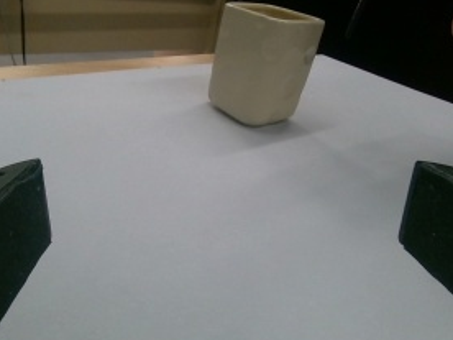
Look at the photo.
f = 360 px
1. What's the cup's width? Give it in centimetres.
~9.6 centimeters
